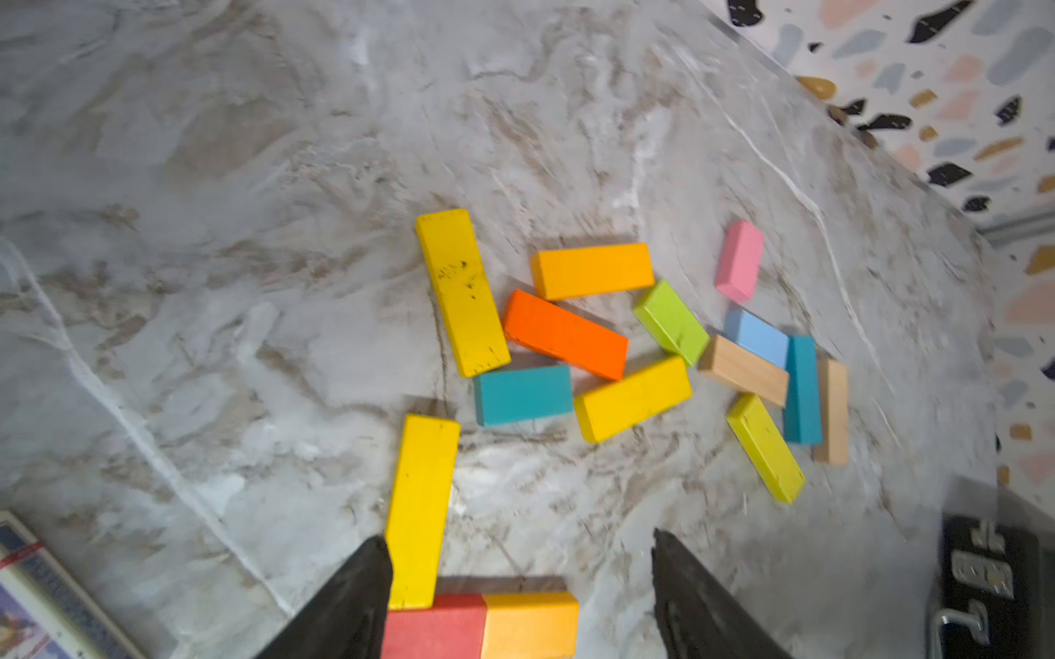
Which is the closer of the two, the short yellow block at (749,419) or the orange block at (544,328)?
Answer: the orange block
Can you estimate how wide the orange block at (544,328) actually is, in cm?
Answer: about 3.0 cm
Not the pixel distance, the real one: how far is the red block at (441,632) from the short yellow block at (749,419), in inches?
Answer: about 10.4 in
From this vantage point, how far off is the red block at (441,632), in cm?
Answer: about 19.5 cm
